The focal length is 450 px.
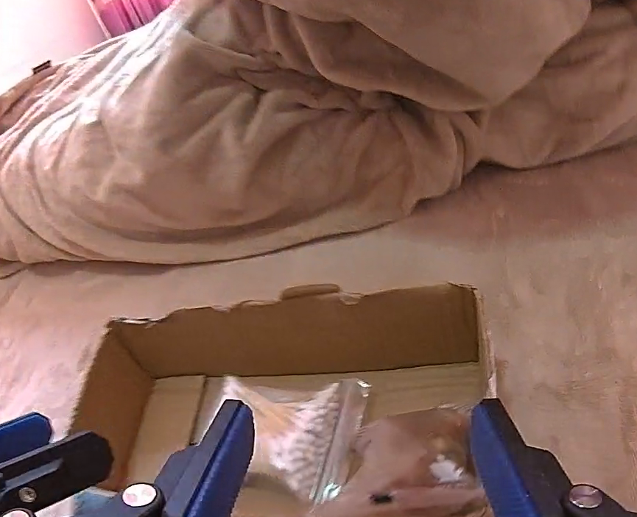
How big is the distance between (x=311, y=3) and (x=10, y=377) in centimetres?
49.8

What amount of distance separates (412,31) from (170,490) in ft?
0.903

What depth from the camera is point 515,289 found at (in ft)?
0.957

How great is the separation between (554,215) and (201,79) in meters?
0.320

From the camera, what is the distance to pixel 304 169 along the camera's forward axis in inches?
15.32

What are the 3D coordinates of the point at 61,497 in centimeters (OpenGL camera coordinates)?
(-8.9, -7.7, -11.9)

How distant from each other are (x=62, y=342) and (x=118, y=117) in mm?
247

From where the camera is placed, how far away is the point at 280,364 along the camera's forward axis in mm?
294

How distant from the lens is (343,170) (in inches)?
15.39

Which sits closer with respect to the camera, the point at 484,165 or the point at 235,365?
the point at 235,365

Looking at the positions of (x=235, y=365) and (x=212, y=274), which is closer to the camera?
(x=235, y=365)

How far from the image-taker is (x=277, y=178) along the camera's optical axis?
1.285 ft

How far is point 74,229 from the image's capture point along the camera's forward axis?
1.605ft

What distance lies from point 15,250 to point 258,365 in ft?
1.685

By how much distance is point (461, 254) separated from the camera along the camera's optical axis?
1.102 feet

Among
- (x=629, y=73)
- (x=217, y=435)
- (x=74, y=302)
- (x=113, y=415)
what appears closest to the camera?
(x=217, y=435)

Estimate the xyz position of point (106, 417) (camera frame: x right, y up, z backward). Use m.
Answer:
(-0.150, -0.107, -0.279)

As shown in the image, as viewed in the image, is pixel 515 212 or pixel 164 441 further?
pixel 515 212

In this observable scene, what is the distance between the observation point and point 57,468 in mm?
121

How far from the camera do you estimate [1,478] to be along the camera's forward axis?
0.105 metres

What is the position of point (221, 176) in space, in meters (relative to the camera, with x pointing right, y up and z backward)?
(-0.086, 0.073, -0.390)

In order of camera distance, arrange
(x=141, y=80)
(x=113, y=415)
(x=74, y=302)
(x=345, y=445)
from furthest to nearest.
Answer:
(x=74, y=302), (x=141, y=80), (x=113, y=415), (x=345, y=445)

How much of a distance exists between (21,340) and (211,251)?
298 millimetres
